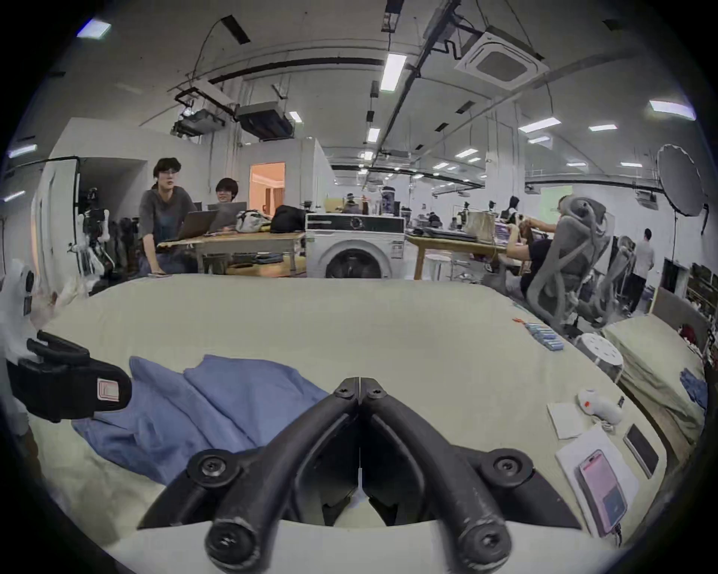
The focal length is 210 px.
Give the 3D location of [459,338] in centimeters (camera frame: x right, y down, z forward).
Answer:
(26.0, 13.2, 50.0)

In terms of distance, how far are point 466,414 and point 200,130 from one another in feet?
22.808

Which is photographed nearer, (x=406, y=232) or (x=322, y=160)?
(x=406, y=232)

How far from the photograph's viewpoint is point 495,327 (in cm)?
55.7

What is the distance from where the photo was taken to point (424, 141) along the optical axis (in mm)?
7102

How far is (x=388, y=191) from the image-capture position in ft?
3.895

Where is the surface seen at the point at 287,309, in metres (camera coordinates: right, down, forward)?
(-0.217, 0.069, 0.621)

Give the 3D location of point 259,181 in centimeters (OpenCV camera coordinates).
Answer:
(-314.2, -335.6, 573.3)

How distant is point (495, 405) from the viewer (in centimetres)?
28.2

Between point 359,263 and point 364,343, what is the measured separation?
0.863m

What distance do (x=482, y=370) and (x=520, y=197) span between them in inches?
272.40

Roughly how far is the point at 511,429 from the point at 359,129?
8.892 m

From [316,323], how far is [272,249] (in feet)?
2.838

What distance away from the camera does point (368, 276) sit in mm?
1338

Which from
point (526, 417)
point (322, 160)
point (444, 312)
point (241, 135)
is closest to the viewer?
point (526, 417)

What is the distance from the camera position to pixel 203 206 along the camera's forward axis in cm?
455.3

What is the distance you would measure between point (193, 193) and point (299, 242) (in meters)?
5.414

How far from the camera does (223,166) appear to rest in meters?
4.384

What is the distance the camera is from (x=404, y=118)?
631.3 centimetres

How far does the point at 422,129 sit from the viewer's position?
22.112ft

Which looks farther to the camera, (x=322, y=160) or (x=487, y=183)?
(x=322, y=160)

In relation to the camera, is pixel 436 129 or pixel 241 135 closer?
pixel 241 135

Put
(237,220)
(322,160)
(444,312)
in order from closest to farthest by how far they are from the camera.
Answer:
(444,312) < (237,220) < (322,160)
